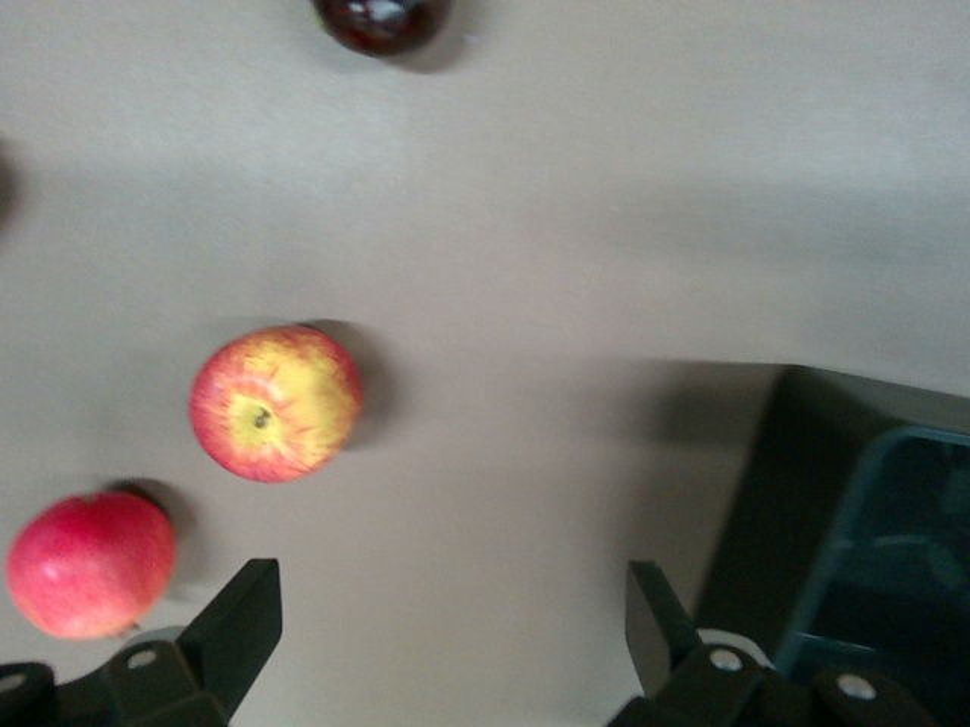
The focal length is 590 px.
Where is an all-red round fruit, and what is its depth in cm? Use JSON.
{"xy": [91, 564], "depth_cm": 29.9}
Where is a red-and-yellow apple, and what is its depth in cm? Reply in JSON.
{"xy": [276, 402], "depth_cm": 25.7}
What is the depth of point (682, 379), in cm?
30.4
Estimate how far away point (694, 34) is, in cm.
25.5
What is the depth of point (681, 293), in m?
0.290
